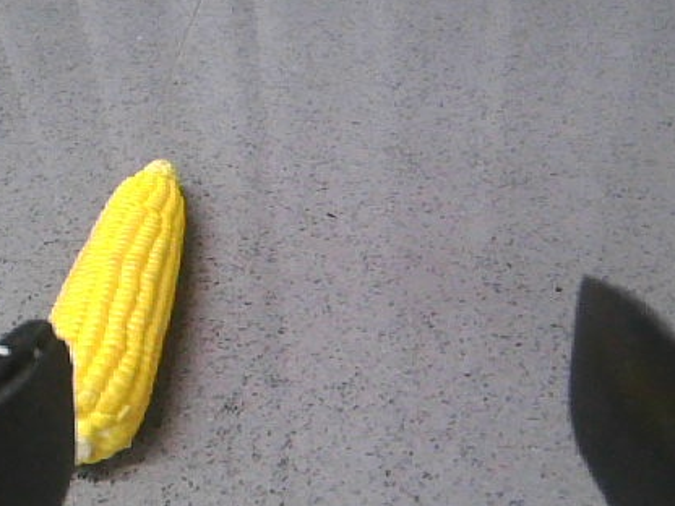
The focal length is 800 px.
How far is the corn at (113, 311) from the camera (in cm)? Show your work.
True span ≈ 4.9 cm
Edge pixels: (56, 298), (169, 324)
Apparent span = √((169 − 56)² + (324 − 298)²) = 116 px
Depth = focal length × true span / apparent span = 800 × 4.9 / 116 = 33.8 cm
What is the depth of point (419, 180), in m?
0.471
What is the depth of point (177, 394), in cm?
35.0
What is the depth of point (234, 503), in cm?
30.8
